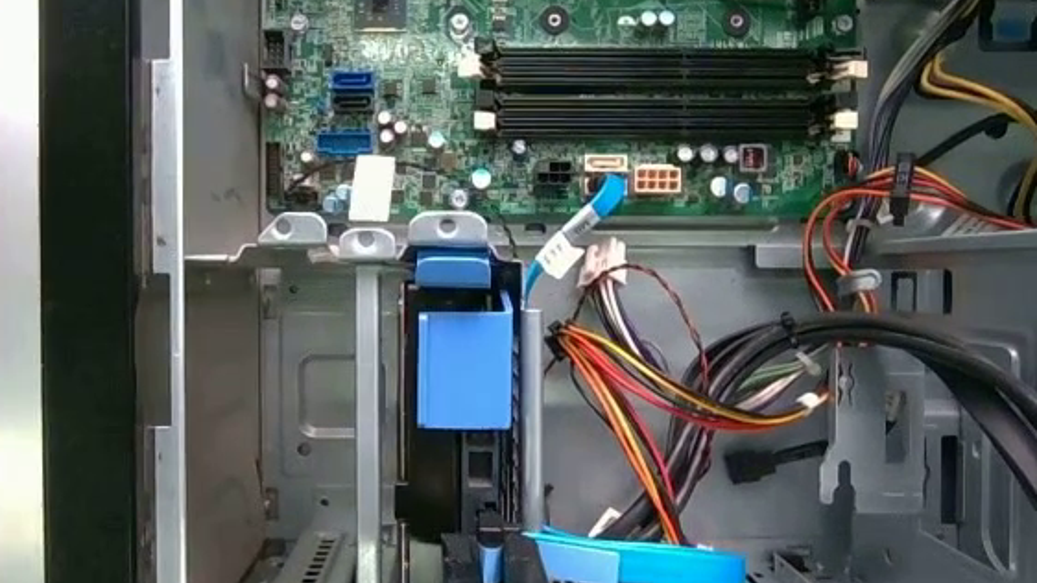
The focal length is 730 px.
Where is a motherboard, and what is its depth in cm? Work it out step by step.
Pixel: (502, 15)
Endpoints: (266, 26), (857, 26)
Size in pixels = 857 - 266 = 591 px
Real size ≈ 24.1 cm
Depth = focal length · real size / size in pixels = 730 · 24.1 / 591 = 29.8 cm
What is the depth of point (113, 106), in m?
0.144
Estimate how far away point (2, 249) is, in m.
0.321
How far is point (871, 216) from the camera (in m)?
0.282
